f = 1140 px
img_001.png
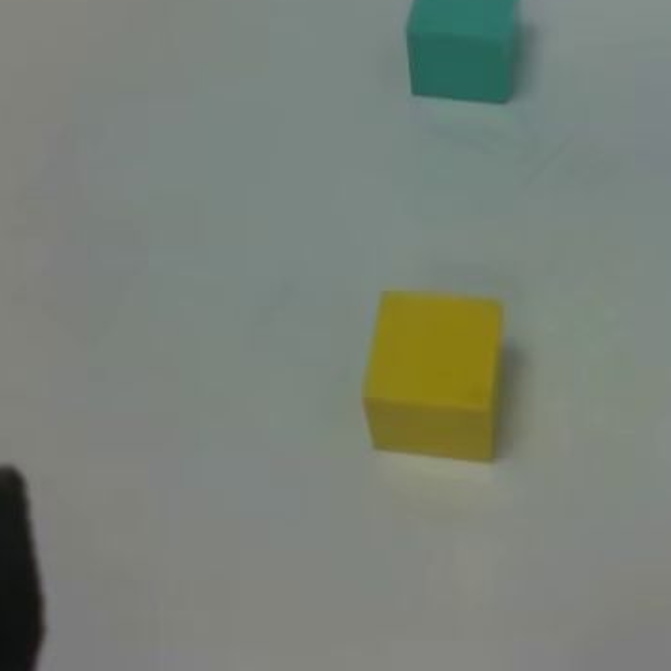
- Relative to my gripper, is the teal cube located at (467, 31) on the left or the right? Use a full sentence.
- To line up with the teal cube located at (467, 31), the gripper must shift right.
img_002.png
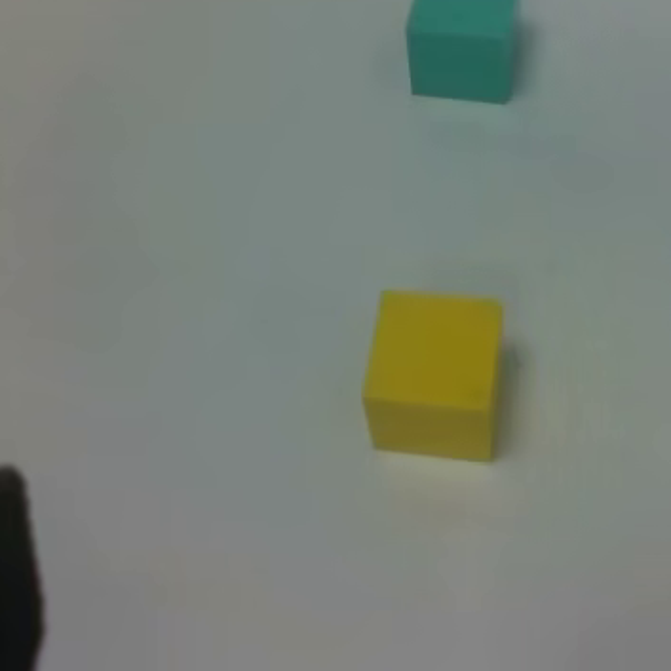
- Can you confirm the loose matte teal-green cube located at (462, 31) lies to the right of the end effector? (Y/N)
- Y.
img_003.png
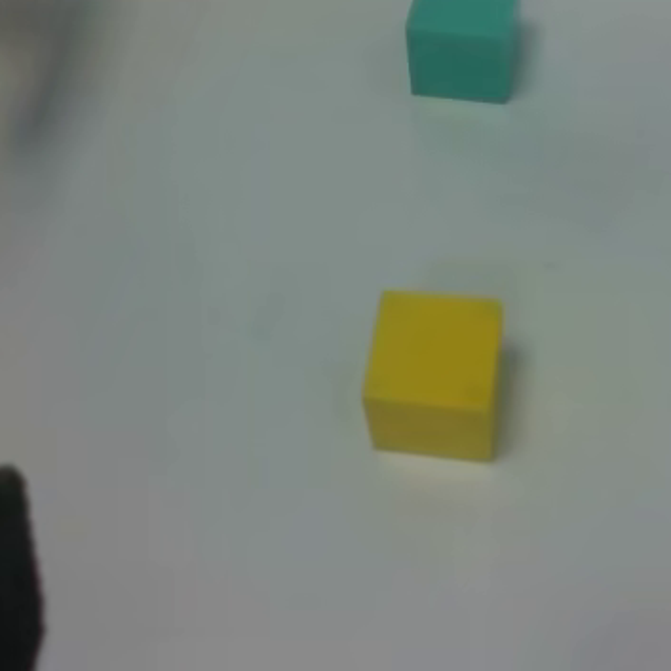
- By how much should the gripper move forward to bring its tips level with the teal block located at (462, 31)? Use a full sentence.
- The teal block located at (462, 31) lies ahead of the gripper tips, along the gripper axis, by 30.1 centimeters.
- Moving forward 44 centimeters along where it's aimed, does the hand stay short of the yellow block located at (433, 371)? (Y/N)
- N.
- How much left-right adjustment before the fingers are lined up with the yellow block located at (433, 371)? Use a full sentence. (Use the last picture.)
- Measured sideways from the fingers, the position of the yellow block located at (433, 371) is 0.9 centimeters to the right.
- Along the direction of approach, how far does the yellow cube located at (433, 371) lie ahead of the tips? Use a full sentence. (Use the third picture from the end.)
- Projected onto the approach axis, the distance from the fingertips to the yellow cube located at (433, 371) comes to 18.1 centimeters.
